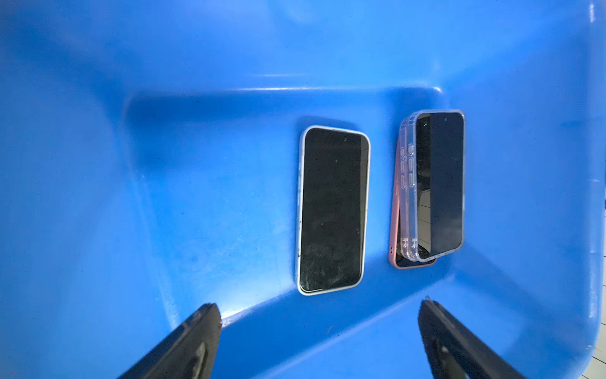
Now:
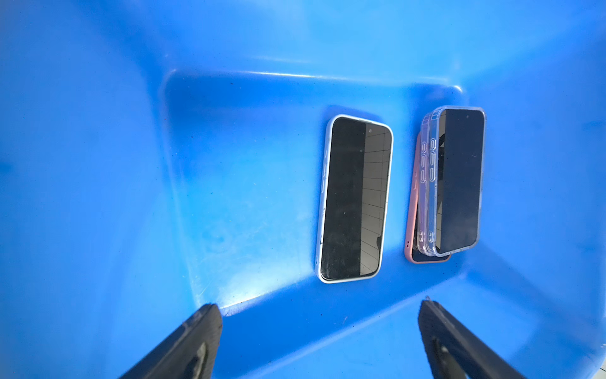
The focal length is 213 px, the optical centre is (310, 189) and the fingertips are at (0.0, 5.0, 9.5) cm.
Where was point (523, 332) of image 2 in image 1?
[510, 334]
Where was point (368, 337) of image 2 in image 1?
[354, 346]
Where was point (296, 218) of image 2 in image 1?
[273, 232]
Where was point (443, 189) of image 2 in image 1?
[428, 191]
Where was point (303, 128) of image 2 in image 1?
[276, 141]
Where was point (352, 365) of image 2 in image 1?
[336, 376]
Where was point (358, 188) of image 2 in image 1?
[336, 199]
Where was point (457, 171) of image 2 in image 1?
[439, 174]
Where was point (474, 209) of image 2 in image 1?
[458, 211]
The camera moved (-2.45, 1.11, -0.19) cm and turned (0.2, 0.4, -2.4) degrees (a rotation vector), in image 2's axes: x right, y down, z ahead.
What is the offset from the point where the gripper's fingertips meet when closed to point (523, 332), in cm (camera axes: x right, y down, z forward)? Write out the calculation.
Same point in image 1: (510, 334)
Lens distortion: small
Corrected for the turn = (510, 334) rotated by (-0.2, -0.4, 2.4) degrees = (501, 342)
Shift in x = 501 - 523 = -22 px
Pixels from centre = 501 - 310 = 191 px
Depth = (focal length · move right - pixels from centre · move ahead) / shift = (213 · (-2.45) - 191 · (-0.19)) / (-22) = (-521.85 - (-36.29)) / (-22) = -485.56 / (-22) = 22.1 cm
Right of the camera ≈ 22.1 cm
Down from the camera ≈ 14.0 cm
Offset = (right, down, depth) - fingertips = (22.1, 14.0, 22.1) - (0.0, 5.0, 9.5) = (22.1, 9.0, 12.6) cm
Between the fingers? no
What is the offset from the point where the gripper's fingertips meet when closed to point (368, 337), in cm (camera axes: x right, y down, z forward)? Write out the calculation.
Same point in image 1: (354, 346)
Lens distortion: small
Corrected for the turn = (354, 346) rotated by (-0.2, -0.4, 2.4) degrees = (346, 349)
Shift in x = 346 - 368 = -22 px
Pixels from centre = 346 - 310 = 36 px
Depth = (focal length · move right - pixels from centre · move ahead) / shift = (213 · (-2.45) - 36 · (-0.19)) / (-22) = (-521.85 - (-6.84)) / (-22) = -515.01 / (-22) = 23.4 cm
Right of the camera ≈ 6.3 cm
Down from the camera ≈ 15.3 cm
Offset = (right, down, depth) - fingertips = (6.3, 15.3, 23.4) - (0.0, 5.0, 9.5) = (6.3, 10.3, 13.9) cm
Between the fingers? no
